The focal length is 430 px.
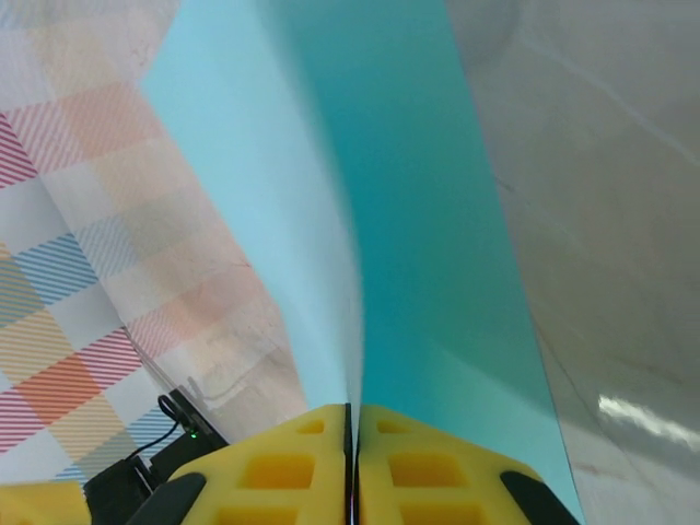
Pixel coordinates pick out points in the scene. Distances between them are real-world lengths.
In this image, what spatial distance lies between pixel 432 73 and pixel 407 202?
0.03m

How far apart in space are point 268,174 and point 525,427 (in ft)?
0.30

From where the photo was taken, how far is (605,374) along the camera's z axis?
2.83 inches

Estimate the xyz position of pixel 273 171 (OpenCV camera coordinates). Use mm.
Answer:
(-20, -26, 120)

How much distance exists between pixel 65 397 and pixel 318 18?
2.568 feet

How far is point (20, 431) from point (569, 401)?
0.80 m

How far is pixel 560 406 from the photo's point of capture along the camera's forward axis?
0.08 m

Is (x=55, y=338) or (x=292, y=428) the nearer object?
(x=292, y=428)

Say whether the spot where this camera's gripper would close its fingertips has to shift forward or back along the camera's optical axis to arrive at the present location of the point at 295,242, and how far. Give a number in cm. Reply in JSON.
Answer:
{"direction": "forward", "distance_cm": 3.8}

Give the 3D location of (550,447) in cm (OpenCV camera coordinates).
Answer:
(4.4, 3.9, 9.0)

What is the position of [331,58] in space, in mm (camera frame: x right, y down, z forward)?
(-3, -40, 83)

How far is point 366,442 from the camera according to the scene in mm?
72

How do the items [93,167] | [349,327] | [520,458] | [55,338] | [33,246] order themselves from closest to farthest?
[520,458] < [349,327] < [93,167] < [33,246] < [55,338]

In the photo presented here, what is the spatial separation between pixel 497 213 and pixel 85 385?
2.596ft

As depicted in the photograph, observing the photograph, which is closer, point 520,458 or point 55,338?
point 520,458

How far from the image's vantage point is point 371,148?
0.09 m

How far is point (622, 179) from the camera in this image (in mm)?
56

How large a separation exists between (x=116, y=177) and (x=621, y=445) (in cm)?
27.1

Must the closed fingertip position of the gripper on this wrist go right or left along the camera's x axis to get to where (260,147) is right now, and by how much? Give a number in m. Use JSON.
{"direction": "left", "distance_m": 0.025}

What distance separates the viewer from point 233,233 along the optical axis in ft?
0.53

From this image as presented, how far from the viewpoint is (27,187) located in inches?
23.32

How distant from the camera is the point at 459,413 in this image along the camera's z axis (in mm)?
109

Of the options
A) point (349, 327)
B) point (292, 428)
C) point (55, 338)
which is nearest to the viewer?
point (292, 428)

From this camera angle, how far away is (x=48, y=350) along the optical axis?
648mm

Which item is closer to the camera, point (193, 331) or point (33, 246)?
point (193, 331)

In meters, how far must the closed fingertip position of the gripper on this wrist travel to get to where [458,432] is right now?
0.04

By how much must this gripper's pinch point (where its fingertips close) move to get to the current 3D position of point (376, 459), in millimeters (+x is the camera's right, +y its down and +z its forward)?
(3, -5, -26)
